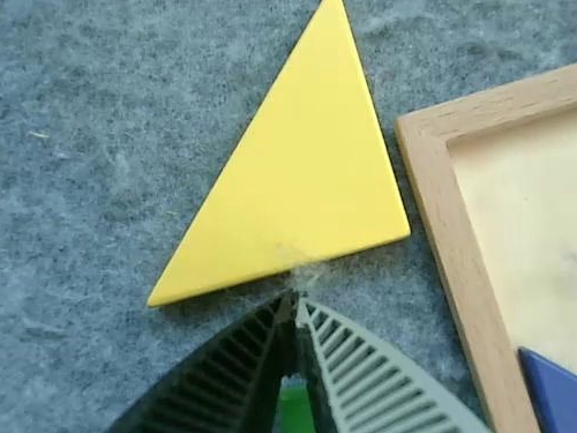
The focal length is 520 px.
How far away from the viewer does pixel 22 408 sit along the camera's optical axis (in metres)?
0.14

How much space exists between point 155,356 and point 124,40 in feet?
0.28

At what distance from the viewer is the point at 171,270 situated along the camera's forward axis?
130 mm

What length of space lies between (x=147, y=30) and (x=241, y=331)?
0.09 meters

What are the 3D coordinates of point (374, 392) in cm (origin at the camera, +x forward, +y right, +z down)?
(8.7, 1.4, 3.0)

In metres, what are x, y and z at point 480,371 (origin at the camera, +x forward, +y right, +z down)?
(0.120, 0.045, 0.037)

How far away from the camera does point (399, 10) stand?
141 millimetres

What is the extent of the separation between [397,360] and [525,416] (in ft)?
0.15

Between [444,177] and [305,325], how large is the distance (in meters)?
0.05

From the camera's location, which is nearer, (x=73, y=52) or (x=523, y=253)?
(x=523, y=253)

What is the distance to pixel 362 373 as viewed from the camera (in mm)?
93

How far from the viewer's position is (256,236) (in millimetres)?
129

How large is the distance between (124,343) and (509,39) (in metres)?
0.13

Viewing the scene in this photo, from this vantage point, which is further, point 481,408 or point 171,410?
point 481,408

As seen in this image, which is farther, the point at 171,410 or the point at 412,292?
the point at 412,292

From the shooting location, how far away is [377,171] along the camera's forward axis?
12.8 cm

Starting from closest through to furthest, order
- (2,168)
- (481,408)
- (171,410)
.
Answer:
(171,410) < (481,408) < (2,168)

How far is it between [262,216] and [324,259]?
0.02m

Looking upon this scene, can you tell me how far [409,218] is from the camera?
13.4cm

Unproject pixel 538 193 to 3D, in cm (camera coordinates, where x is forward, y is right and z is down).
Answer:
(12.9, 6.3, -0.6)

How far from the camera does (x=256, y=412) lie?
0.311 feet

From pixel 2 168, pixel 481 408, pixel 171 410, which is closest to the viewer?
pixel 171 410

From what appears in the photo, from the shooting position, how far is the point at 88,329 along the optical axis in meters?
0.14
